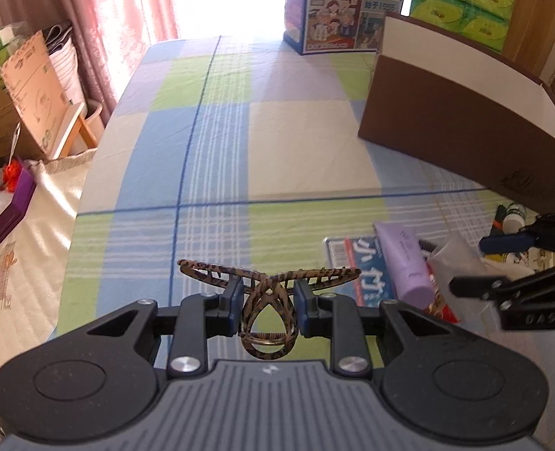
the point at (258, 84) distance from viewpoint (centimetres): 40.4
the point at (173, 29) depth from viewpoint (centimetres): 110.8
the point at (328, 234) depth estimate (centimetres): 27.4
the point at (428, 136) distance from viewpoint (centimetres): 29.6
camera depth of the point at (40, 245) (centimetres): 53.9
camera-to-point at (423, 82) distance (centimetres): 24.4
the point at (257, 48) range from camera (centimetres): 47.9
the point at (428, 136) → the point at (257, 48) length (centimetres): 37.3
